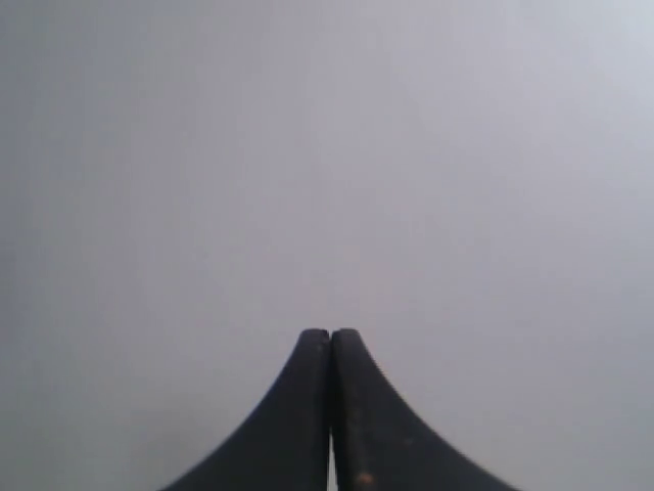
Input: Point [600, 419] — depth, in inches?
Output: 14
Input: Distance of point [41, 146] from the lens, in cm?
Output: 42
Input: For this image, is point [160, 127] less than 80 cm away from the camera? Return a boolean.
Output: True
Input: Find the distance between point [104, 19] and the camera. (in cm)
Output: 42
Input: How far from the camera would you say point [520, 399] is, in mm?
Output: 371
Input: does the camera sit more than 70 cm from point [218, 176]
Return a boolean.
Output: False
